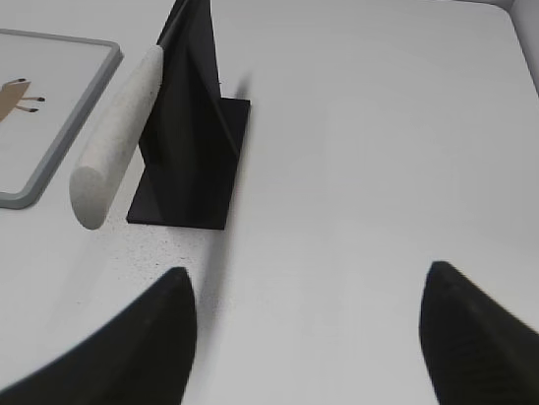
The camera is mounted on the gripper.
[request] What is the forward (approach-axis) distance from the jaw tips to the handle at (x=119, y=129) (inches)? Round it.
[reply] The handle at (x=119, y=129) is 6 inches ahead.
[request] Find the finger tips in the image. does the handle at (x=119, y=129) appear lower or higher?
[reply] In the image, the handle at (x=119, y=129) appears higher than the finger tips.
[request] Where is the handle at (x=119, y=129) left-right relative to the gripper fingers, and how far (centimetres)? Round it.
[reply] Roughly 10 centimetres left.
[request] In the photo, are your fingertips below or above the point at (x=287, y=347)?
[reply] The fingertips appear above the point at (x=287, y=347) in the photo.
